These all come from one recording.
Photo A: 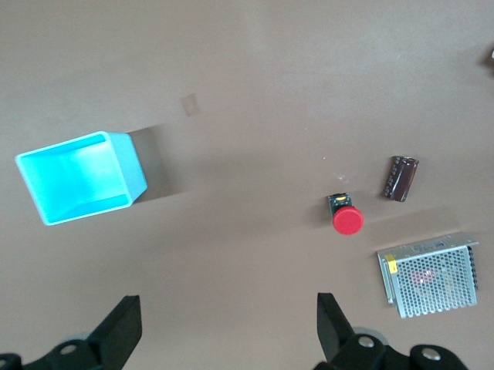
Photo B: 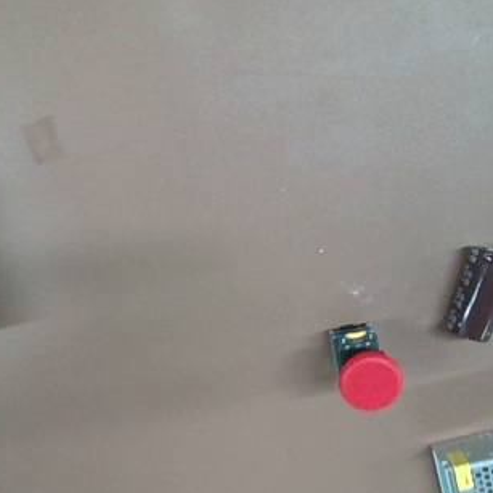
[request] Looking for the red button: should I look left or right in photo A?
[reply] Right
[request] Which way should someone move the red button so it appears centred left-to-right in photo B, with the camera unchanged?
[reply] Left
